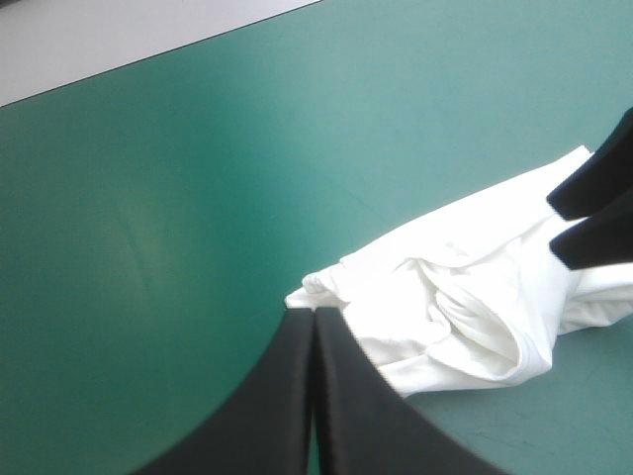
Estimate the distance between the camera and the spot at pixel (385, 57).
52.0 cm
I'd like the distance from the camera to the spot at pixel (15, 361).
44.9 cm
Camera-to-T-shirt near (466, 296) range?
32.8 cm
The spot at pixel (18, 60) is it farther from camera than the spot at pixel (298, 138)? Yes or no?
Yes
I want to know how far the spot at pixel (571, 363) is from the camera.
38.0 cm
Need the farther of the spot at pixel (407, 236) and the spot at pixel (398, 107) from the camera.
The spot at pixel (398, 107)
